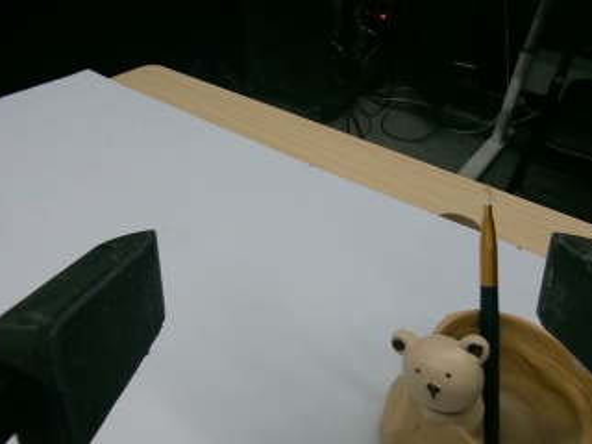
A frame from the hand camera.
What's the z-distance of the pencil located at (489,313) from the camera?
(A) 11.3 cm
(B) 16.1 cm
B
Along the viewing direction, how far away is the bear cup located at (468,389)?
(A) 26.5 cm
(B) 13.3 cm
B
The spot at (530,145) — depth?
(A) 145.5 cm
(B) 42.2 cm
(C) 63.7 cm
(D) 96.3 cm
D
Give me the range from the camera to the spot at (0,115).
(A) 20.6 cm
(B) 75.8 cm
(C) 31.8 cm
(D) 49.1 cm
D
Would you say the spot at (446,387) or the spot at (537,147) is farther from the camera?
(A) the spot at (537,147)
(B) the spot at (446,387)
A
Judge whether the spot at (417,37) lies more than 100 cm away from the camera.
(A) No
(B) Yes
B
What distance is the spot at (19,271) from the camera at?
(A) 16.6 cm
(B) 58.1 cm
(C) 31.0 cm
C
